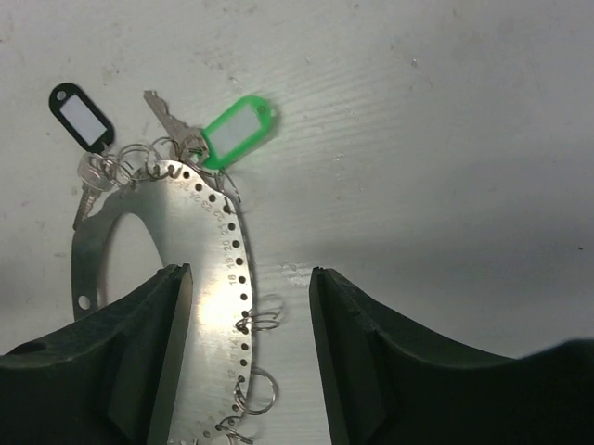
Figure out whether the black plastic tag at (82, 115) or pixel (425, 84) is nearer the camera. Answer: pixel (425, 84)
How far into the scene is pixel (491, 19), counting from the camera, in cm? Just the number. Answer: 17.2
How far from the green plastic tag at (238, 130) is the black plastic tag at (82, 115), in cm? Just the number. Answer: 9.9
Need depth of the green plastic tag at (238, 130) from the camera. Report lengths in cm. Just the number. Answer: 20.1
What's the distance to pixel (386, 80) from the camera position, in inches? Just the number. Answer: 7.3
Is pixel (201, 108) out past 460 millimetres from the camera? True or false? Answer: False.
